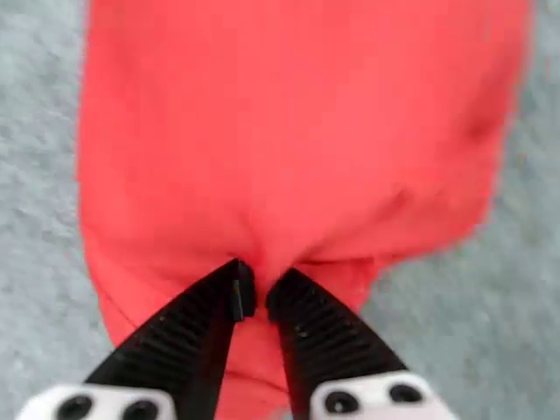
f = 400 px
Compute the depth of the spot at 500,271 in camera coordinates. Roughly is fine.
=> It's roughly 13 cm from the lens.
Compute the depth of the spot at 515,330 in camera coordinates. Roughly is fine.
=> It's roughly 14 cm from the lens.
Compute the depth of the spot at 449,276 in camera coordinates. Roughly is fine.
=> It's roughly 13 cm from the lens.
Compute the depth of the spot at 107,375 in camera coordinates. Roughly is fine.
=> It's roughly 8 cm from the lens.
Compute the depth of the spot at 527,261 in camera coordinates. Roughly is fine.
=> It's roughly 13 cm from the lens.
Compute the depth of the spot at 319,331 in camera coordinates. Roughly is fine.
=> It's roughly 10 cm from the lens.
